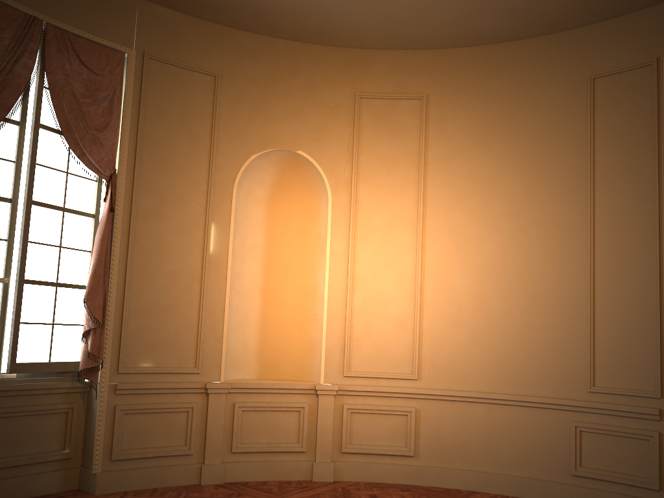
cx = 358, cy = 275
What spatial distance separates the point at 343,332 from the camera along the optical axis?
555 centimetres

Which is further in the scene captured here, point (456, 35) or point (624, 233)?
point (456, 35)

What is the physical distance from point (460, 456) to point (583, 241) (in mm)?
2244

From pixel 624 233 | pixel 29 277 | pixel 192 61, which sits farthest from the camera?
pixel 192 61

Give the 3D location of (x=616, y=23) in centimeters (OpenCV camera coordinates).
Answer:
(228, -224, 510)

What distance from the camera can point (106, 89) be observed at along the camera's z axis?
480 cm

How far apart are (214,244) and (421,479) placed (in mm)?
2906

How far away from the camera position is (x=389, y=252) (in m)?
5.63

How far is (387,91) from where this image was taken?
5.80m

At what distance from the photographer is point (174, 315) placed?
5109mm

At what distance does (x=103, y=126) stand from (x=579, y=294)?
4.32m

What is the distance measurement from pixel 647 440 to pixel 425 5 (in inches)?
161

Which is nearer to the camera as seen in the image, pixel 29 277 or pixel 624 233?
pixel 29 277

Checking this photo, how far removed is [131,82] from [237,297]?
7.08ft

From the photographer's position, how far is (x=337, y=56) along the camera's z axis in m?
5.81

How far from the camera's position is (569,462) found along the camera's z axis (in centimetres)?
494

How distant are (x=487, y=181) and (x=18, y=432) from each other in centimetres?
455

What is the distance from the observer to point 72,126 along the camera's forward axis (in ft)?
15.2

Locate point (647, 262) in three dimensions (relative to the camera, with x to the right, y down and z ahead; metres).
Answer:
(2.37, -0.10, 4.73)

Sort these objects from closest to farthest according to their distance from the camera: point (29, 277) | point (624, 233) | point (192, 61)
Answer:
point (29, 277), point (624, 233), point (192, 61)

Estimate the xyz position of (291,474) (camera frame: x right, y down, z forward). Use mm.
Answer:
(-622, 1843, 5332)

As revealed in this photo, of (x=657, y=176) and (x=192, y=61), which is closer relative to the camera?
(x=657, y=176)

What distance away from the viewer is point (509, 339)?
5.28m
